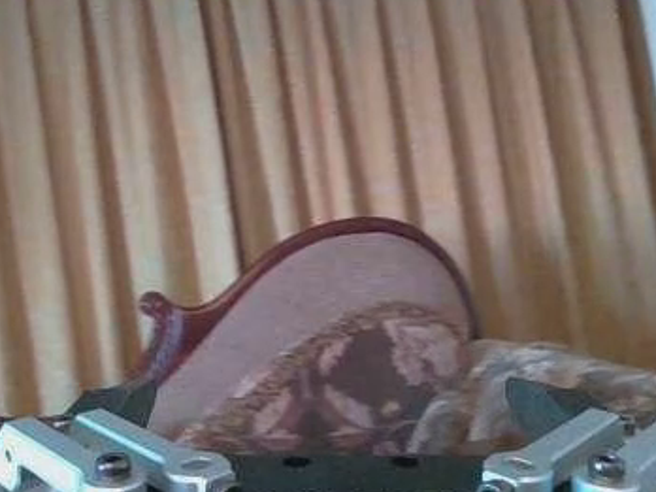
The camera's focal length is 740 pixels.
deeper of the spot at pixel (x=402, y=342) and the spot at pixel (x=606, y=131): the spot at pixel (x=606, y=131)
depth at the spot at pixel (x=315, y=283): 184cm
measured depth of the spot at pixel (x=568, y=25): 263cm
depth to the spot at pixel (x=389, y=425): 157cm
